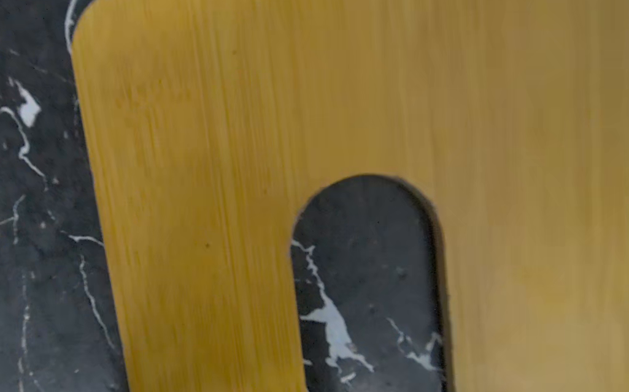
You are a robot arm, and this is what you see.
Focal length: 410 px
* **distance from camera to the spot at column 282, row 255 (cm):** 10.2
* **the spot at column 454, row 19 depth (from camera) (cm):** 10.9
* **camera-to-spot at column 181, row 248 distance (cm):** 9.7
* **the spot at column 491, row 317 depth from viewpoint (cm):** 11.5
* **depth at the spot at column 601, row 241 (cm):** 12.0
